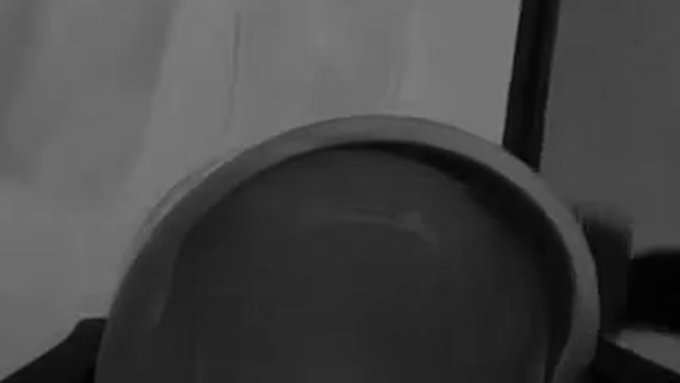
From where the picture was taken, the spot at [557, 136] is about 33.8 cm away.
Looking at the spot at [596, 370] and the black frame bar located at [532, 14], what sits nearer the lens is the spot at [596, 370].
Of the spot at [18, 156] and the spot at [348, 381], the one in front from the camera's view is the spot at [348, 381].
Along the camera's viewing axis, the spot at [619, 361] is 9.2 cm out.
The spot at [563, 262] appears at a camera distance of 8.8 cm.
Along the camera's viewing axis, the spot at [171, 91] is 26.7 cm out.
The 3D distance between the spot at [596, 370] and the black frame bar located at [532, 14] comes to 28.0 cm.
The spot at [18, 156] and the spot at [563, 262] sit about 20.5 cm from each other.
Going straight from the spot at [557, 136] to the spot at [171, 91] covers 17.7 cm.
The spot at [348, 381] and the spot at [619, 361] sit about 3.4 cm from each other.
